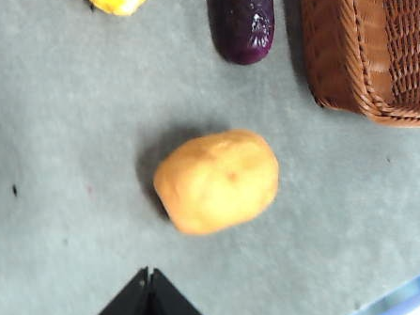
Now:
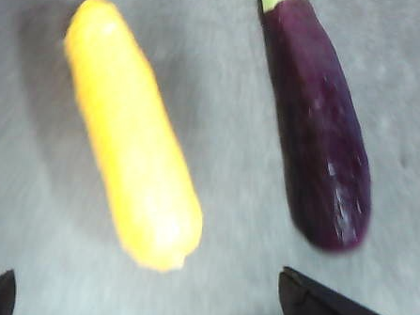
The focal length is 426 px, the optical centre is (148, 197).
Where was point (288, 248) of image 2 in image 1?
[210, 62]
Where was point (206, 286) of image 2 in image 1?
[147, 68]
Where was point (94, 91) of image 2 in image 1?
out of view
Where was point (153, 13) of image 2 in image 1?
out of view
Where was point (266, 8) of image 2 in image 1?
out of view
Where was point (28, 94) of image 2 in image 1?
out of view
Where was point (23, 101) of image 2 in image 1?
out of view
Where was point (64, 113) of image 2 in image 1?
out of view
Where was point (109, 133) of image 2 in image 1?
out of view
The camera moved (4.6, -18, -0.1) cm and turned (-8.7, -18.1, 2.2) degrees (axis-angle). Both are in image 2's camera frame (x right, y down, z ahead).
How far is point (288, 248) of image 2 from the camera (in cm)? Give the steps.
In image 1: (210, 62)
Lens distortion: small
With the camera's turn undone = (210, 62) rotated by (8.7, 18.1, -2.2) degrees = (362, -39)
Disparity in y = -39 - 248 = -287 px
Pixels from centre = -39 - 197 = -236 px
Depth = (focal length * move down - pixels from centre * move ahead) / disparity = (426 * (-18) - (-236) * (-0.1)) / (-287) = (-7668 - 23.6) / (-287) = -7691.6 / (-287) = 26.8 cm
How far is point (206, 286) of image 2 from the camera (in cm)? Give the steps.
In image 1: (147, 68)
Lens distortion: small
With the camera's turn undone = (147, 68) rotated by (8.7, 18.1, -2.2) degrees = (284, -19)
Disparity in y = -19 - 286 = -305 px
Pixels from centre = -19 - 197 = -216 px
Depth = (focal length * move down - pixels from centre * move ahead) / disparity = (426 * (-18) - (-216) * (-0.1)) / (-305) = (-7668 - 21.6) / (-305) = -7689.6 / (-305) = 25.2 cm
